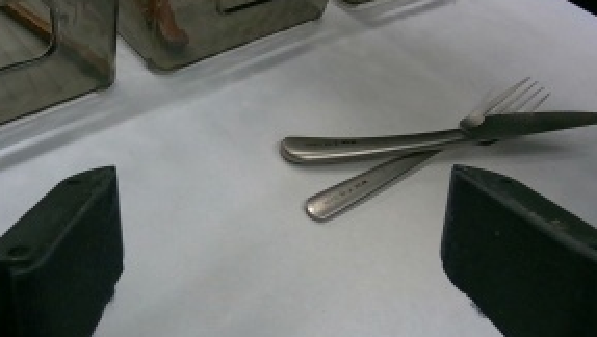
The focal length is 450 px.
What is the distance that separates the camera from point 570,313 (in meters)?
0.073

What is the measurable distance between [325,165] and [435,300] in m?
0.081

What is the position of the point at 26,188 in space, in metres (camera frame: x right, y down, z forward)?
(-0.112, 0.008, 0.174)

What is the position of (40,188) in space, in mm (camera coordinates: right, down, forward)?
(-107, 8, 176)

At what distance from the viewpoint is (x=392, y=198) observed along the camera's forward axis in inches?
9.37

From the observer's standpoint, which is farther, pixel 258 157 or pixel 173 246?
pixel 258 157

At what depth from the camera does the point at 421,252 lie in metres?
0.221

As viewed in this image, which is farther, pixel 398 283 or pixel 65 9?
pixel 398 283

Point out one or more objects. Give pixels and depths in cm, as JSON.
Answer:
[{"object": "knife", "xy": [442, 134], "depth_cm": 26.6}]

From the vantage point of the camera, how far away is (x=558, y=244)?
7.4 cm

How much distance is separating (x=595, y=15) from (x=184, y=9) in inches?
20.77

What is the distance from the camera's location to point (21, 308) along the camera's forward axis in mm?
59

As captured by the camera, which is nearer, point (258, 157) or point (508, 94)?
point (258, 157)

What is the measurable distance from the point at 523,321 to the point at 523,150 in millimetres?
246

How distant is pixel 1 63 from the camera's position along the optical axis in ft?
0.684

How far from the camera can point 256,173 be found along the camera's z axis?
22.0 centimetres

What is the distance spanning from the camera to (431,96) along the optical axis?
1.023ft

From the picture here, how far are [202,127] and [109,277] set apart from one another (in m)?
0.147
